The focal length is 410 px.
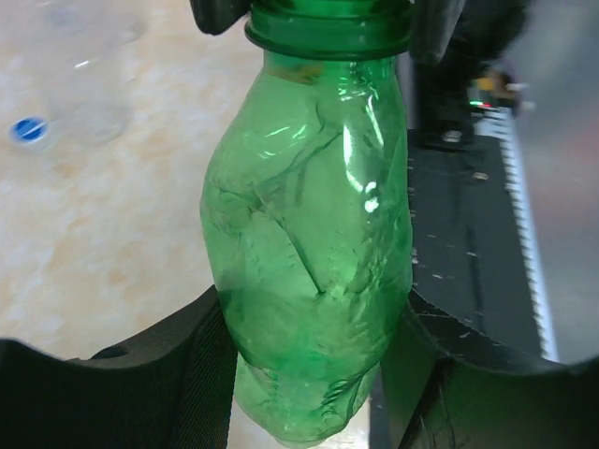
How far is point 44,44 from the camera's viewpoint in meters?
0.417

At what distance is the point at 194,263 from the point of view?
340mm

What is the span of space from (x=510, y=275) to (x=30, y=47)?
52.2 centimetres

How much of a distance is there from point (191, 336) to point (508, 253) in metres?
0.368

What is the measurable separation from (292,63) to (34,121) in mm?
363

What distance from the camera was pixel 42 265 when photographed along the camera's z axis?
1.057 feet

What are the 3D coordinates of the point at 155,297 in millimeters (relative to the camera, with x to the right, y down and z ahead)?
(-114, 58, 323)

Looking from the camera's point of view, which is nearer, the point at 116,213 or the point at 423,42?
the point at 423,42

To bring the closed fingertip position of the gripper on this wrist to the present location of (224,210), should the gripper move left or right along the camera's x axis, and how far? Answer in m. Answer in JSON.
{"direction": "left", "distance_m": 0.023}

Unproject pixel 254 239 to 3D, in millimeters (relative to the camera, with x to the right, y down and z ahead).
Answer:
(-11, 4, 95)

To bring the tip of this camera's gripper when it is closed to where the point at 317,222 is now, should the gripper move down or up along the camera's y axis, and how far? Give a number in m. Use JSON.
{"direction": "up", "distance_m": 0.020}

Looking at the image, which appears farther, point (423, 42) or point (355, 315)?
point (355, 315)

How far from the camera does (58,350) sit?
0.297 meters

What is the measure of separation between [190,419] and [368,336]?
0.047m

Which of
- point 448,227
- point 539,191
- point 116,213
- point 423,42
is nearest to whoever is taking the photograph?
point 423,42

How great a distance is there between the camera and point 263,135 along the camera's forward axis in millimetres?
90

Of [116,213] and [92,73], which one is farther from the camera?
[92,73]

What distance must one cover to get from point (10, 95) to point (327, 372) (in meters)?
0.426

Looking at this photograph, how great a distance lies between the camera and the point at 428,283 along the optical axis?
0.360 meters

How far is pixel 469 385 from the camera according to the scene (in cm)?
6.6

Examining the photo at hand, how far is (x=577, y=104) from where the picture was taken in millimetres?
487

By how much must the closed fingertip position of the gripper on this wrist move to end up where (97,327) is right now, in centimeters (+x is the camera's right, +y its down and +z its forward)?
(-15.7, 5.9, 15.9)

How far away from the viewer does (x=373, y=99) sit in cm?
8.6

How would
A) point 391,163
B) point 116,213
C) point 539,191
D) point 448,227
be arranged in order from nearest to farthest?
point 391,163
point 116,213
point 448,227
point 539,191

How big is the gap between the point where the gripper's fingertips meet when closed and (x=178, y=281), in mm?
212

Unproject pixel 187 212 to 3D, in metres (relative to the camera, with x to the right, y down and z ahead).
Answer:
(-0.098, -0.010, 0.359)

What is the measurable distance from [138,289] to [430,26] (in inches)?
12.21
